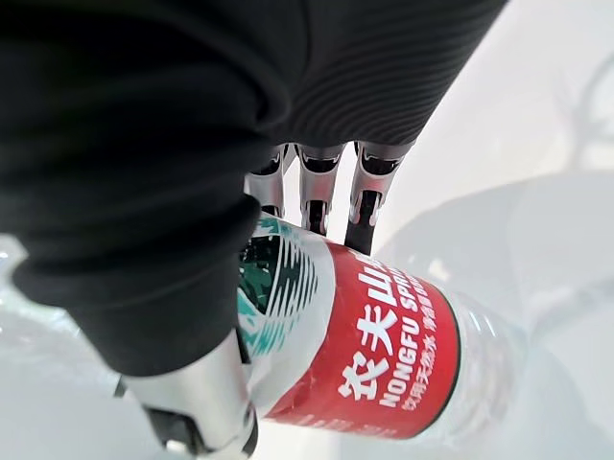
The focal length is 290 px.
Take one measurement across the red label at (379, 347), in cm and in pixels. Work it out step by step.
True size ≈ 6.4 cm
Endpoints: (349, 432), (406, 275)
Size in pixels = √((406 − 349)² + (432 − 275)²) = 167 px
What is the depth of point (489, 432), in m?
0.142
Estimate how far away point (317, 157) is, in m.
0.115
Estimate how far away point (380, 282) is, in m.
0.110
